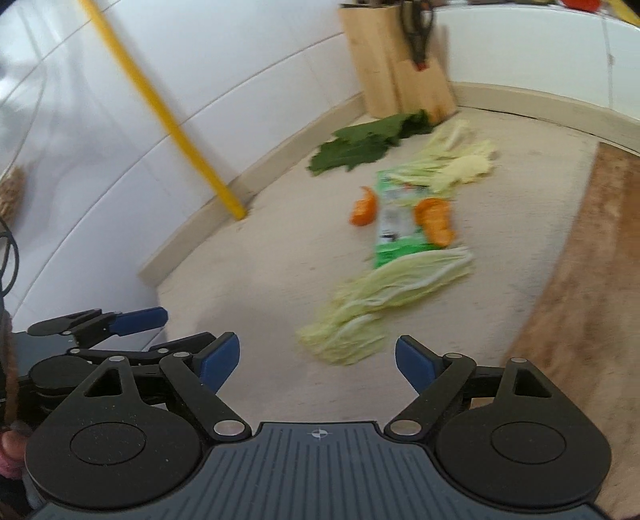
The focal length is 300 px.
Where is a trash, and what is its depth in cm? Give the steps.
Position in the image: (347, 333)
Edge pixels: (316, 355), (438, 250)
Size in pixels = sqrt((438 - 316)**2 + (355 - 250)**2) = 161 px
Physical size ~ 12.9 cm
Distance from the camera = focal length * physical size / size in pixels = 300 * 12.9 / 161 = 24.0 cm
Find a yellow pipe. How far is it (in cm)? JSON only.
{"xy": [143, 85], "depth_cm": 30.1}
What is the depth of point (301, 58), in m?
0.417
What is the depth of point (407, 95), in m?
0.368
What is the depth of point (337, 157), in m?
0.424
